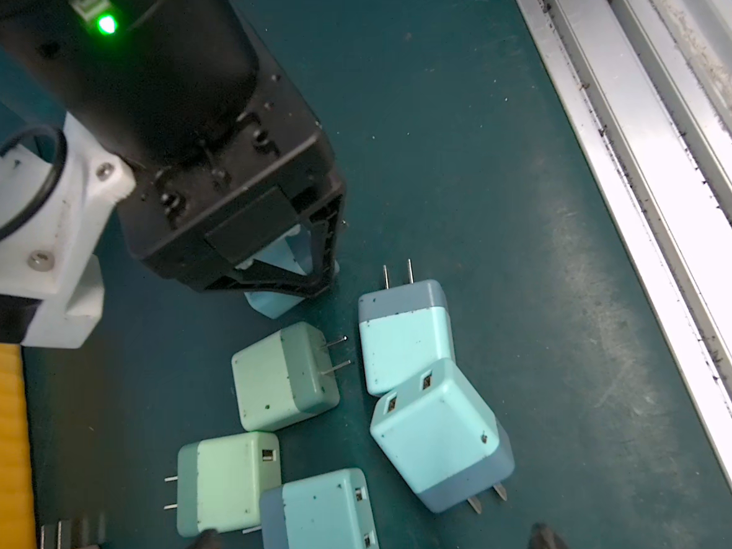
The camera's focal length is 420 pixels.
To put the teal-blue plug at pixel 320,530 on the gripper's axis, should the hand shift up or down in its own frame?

down

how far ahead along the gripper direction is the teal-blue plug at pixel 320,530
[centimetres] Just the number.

5.0

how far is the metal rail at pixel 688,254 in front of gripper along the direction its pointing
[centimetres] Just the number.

10.8

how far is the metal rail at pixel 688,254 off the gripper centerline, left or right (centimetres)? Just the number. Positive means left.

-13.9

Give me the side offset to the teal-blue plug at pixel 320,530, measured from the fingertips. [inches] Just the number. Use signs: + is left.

+0.9

